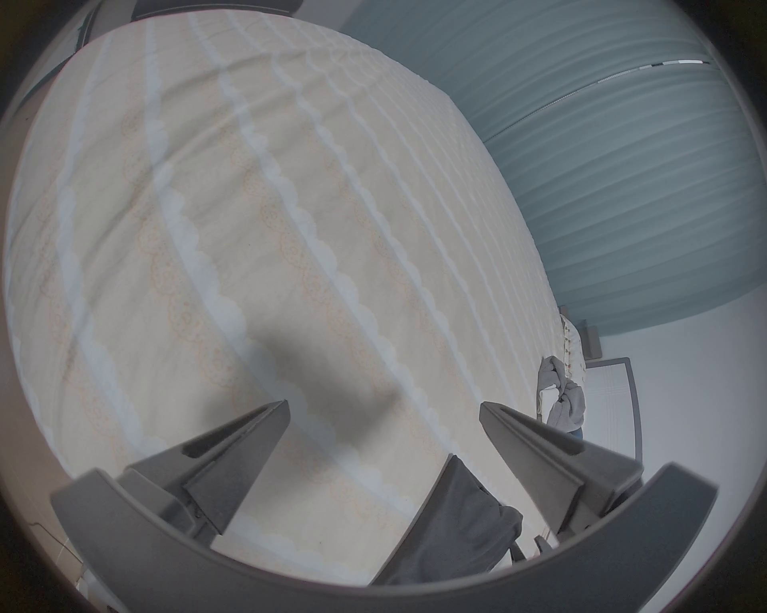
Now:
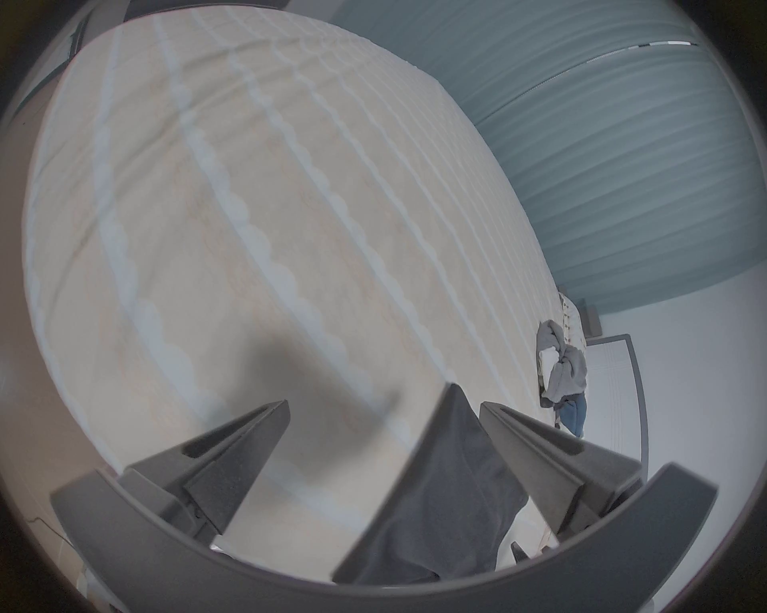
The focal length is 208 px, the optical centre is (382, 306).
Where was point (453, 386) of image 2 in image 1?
[455, 459]
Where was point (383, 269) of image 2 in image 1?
[393, 359]
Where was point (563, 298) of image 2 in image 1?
[565, 321]
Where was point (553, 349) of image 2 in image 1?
[553, 387]
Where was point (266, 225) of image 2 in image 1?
[264, 337]
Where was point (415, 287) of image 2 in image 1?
[425, 369]
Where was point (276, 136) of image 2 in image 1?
[270, 199]
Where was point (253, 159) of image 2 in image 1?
[242, 241]
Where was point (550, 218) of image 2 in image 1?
[555, 239]
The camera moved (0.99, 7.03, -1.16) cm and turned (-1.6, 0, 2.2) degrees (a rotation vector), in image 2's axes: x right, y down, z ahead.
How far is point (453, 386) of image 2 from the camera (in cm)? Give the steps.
Same point in image 1: (455, 459)
Lens distortion: too large to triangulate
Depth ≈ 19.3 cm
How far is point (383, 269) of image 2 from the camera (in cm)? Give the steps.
Same point in image 1: (393, 359)
Lens distortion: small
With the camera's turn undone = (393, 359) rotated by (1.6, 0, -2.2) degrees = (395, 352)
Parallax in y = 352 - 269 = 83 px
Pixels from centre = 352 - 306 = 46 px
Depth = (focal length * move down - pixels from centre * move ahead) / parallax = (208 * 7.03 - 46 * (-1.16)) / 83 = (1462.24 - (-53.36)) / 83 = 1515.6 / 83 = 18.3 cm
